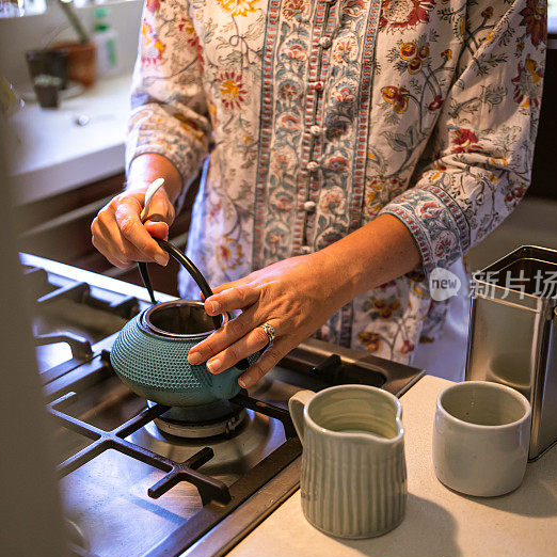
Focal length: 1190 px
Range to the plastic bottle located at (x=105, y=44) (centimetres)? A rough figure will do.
306 centimetres.
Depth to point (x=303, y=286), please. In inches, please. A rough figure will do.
48 inches.
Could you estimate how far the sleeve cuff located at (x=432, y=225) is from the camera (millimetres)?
1316 millimetres.
